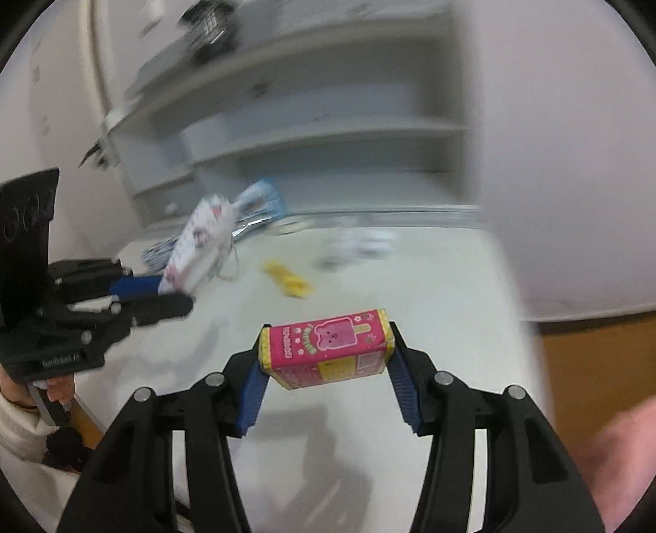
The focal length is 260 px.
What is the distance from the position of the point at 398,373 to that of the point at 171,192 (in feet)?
1.987

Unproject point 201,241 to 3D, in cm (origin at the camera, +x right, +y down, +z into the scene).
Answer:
(-7.5, -1.5, 13.9)

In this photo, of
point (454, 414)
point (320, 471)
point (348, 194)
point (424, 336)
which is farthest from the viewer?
point (348, 194)

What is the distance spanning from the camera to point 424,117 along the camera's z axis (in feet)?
1.234

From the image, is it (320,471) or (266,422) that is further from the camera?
(266,422)

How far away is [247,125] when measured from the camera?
0.489 m

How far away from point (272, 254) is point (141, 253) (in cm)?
34.6

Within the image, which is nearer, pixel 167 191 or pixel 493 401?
pixel 493 401

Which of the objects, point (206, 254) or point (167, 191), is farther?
point (167, 191)

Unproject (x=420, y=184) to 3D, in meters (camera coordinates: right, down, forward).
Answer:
(0.169, -0.152, 0.434)

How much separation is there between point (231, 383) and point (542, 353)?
1.115m

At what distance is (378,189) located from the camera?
0.444m

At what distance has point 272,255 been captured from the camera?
13.79 inches

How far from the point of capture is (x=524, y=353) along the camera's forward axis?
169 millimetres

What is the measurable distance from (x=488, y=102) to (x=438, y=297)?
41.2cm

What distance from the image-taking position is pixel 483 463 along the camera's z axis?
0.116 meters

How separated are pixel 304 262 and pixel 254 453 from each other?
0.748ft

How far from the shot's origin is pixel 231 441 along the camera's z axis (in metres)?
0.160

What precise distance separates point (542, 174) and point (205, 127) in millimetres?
744

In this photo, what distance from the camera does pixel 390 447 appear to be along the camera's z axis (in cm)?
14.5

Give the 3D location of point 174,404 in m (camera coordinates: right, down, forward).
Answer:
(-0.048, 0.042, 0.060)

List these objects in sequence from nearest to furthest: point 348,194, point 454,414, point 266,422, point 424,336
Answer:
1. point 454,414
2. point 266,422
3. point 424,336
4. point 348,194

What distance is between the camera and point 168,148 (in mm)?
558
